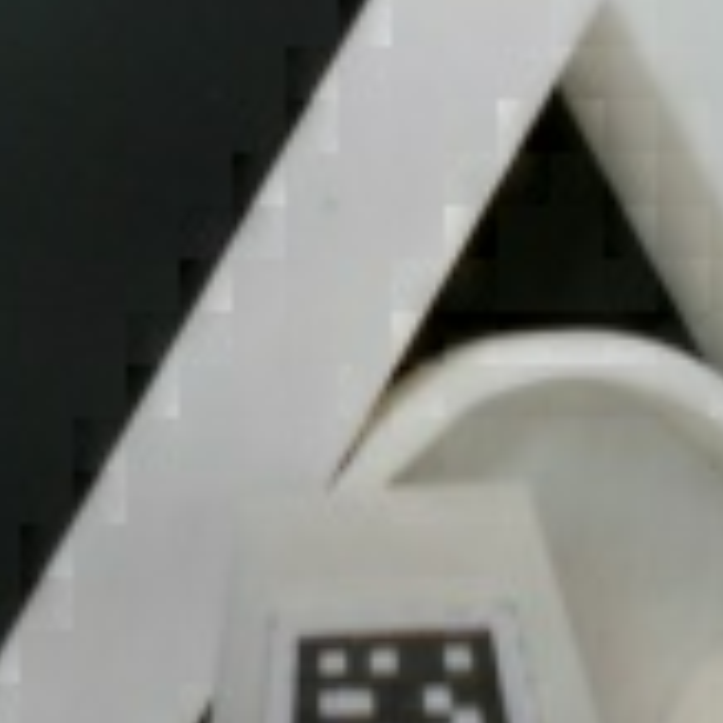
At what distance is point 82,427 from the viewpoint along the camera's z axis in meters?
0.156

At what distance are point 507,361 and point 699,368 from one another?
24mm

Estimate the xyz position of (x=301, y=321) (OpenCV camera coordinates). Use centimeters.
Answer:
(-0.7, -0.3, 12.9)

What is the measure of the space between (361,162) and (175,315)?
40 mm

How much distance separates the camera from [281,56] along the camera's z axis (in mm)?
159

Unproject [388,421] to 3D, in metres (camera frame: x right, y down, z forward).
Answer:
(0.003, 0.004, 0.133)

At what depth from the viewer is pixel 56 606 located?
126 mm

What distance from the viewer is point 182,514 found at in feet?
0.419

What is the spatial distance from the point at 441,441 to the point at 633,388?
0.082 ft

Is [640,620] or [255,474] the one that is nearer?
[255,474]

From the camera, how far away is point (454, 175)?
13.2 centimetres

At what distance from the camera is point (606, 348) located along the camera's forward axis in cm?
13.1

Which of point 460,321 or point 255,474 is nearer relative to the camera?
point 255,474

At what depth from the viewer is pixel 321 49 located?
0.160 metres

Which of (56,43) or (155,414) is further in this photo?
(56,43)

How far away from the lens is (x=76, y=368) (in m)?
0.156

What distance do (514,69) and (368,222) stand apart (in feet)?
0.070

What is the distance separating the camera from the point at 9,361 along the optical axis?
156 millimetres

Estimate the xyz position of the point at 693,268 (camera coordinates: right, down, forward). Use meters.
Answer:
(0.047, -0.007, 0.151)

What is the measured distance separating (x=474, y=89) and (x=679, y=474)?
4.7 cm

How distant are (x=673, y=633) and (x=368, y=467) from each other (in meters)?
0.051
